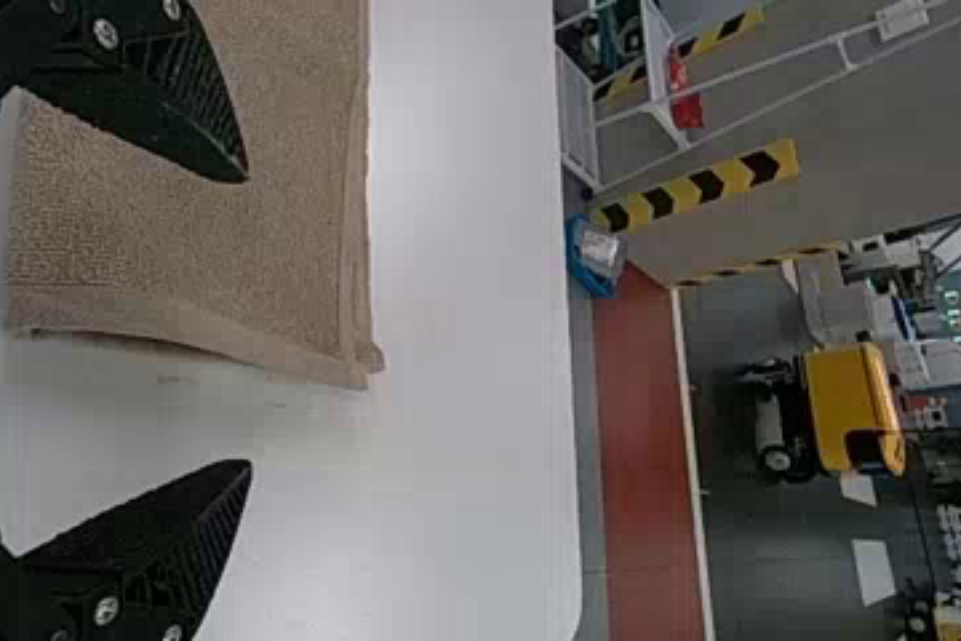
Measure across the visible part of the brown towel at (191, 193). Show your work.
Actual size ~ 16.6 cm
Opposite edges: (14, 193), (364, 193)
Apparent size = 364 - 14 = 350 px
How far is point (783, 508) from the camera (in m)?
3.849
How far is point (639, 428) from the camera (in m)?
2.440
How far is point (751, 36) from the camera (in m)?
2.172
